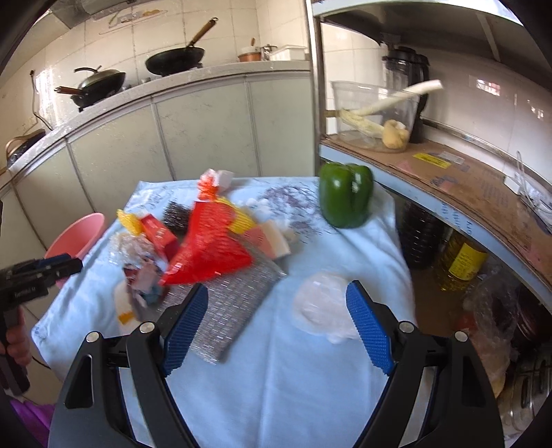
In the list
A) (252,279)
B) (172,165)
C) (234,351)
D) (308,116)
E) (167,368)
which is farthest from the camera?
(308,116)

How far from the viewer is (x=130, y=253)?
0.246 metres

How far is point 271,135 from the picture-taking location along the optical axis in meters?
0.940

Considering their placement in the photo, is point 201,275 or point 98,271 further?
point 98,271

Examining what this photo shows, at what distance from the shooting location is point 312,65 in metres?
0.401

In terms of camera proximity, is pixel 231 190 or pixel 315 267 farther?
pixel 231 190

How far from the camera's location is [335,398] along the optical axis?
12.4 cm

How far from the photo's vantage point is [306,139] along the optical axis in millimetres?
1052

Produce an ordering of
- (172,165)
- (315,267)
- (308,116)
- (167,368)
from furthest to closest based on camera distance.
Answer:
(308,116), (172,165), (315,267), (167,368)

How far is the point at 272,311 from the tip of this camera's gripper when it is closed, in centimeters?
8.6

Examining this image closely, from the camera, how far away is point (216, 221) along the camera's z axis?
0.195m

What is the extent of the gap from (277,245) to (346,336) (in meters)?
0.130

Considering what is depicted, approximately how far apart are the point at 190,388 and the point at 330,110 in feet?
1.976

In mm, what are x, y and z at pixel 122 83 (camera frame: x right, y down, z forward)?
(-776, -726, 663)

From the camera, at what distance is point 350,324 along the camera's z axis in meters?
0.151

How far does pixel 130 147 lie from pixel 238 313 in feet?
2.603

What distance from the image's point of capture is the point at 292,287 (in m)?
0.222

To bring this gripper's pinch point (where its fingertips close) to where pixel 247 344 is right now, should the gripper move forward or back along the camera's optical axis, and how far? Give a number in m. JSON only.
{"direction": "forward", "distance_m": 0.044}

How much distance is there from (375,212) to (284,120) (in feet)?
2.649

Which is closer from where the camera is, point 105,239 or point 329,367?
point 329,367

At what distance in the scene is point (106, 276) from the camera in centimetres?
24.6

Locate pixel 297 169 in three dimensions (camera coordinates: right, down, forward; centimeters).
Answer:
(11.5, -31.7, 112.8)

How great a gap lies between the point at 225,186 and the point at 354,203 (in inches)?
8.82

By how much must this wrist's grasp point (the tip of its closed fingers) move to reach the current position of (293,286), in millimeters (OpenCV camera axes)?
(17, 27, 93)

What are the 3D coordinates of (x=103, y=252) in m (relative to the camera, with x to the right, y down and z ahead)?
(-0.316, 0.044, 0.289)

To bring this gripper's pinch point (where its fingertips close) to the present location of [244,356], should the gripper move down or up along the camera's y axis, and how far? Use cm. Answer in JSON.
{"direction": "down", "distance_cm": 7.9}

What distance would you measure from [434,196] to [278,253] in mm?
291
